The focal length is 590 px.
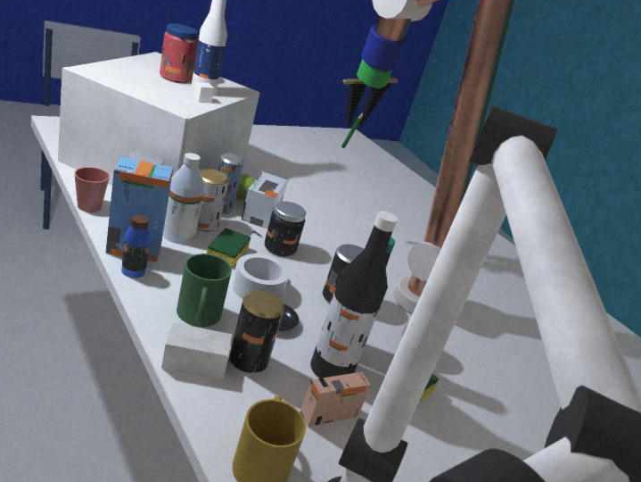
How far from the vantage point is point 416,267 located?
46.62 inches

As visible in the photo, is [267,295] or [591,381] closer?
[591,381]

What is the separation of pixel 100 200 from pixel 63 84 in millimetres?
286

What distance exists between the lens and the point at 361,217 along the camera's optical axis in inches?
60.87

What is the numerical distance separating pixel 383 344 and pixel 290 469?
39.2 centimetres

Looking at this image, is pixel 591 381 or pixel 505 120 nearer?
pixel 591 381

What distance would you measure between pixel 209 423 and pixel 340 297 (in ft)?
0.873

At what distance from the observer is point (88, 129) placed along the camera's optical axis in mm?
1302

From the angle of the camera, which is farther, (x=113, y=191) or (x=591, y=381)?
(x=113, y=191)

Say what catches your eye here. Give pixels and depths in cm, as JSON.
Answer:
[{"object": "bottle", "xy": [184, 202], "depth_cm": 115.9}, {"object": "sponge", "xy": [229, 245], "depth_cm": 119.2}, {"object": "box", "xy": [263, 199], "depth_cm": 132.7}]

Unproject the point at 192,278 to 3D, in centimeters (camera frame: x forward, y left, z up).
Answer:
(96.2, 21.1, -6.2)

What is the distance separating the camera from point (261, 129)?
6.264ft

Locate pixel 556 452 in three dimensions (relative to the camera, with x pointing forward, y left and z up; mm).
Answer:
(322, -128, -115)

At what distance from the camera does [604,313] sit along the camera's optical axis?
15.84 inches

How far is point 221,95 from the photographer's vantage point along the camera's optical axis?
139.2 centimetres

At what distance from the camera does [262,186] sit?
135.0cm

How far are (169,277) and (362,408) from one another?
0.434 meters

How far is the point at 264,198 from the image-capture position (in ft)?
4.347
